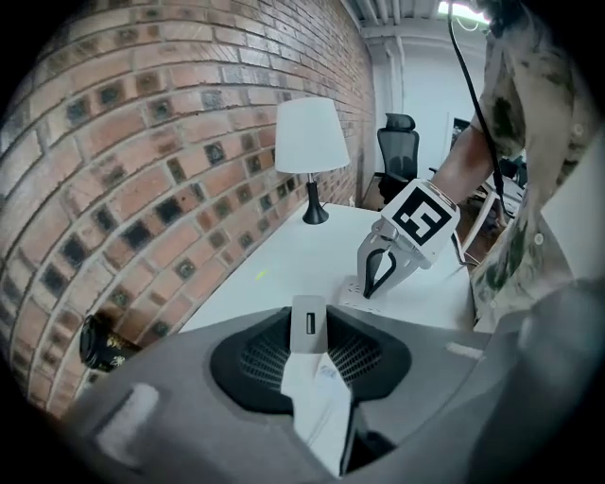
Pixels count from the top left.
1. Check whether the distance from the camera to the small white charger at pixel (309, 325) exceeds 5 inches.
No
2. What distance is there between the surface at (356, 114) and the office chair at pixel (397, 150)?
19.1 inches
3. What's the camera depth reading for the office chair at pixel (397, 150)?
40.7 inches
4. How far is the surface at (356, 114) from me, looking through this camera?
38.4 inches
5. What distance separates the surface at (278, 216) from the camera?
19.5 inches
